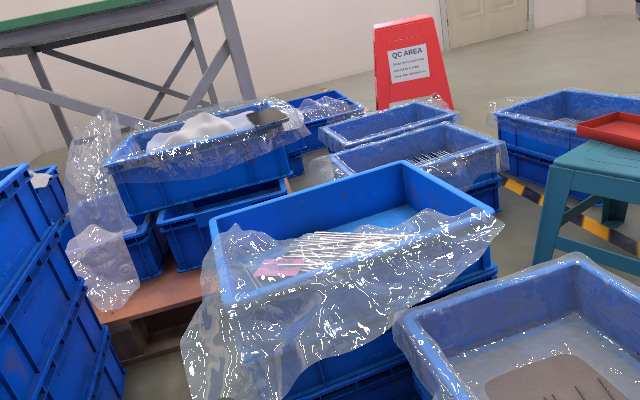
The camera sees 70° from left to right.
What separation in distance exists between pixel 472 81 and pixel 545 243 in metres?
2.074

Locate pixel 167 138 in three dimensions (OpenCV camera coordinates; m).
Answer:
(-0.417, -0.168, 1.257)

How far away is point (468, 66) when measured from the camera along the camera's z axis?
10.653 feet

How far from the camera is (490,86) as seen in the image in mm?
2591

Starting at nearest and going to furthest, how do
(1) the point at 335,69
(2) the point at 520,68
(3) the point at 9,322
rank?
1. (3) the point at 9,322
2. (2) the point at 520,68
3. (1) the point at 335,69

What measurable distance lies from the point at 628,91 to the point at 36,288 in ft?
7.502

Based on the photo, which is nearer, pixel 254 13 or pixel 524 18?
pixel 254 13

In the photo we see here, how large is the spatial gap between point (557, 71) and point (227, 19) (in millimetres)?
1981

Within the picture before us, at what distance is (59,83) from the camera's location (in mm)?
3467

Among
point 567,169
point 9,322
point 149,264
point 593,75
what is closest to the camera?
point 9,322

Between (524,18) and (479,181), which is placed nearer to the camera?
(479,181)

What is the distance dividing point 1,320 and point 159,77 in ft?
10.977

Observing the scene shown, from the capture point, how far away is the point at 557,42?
3380mm

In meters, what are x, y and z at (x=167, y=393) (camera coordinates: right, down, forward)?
(-0.297, 0.377, 0.896)

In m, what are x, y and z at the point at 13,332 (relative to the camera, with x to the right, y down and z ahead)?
(-0.402, 0.174, 0.603)

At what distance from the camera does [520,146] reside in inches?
54.52

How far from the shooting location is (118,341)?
97.2 cm

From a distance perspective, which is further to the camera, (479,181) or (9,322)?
(479,181)

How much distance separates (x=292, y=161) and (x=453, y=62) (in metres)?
2.197

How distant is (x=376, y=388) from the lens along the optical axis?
723 millimetres

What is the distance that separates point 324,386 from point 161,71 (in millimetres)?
3424

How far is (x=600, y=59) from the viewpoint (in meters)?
2.637

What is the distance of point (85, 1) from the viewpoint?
3.327 metres
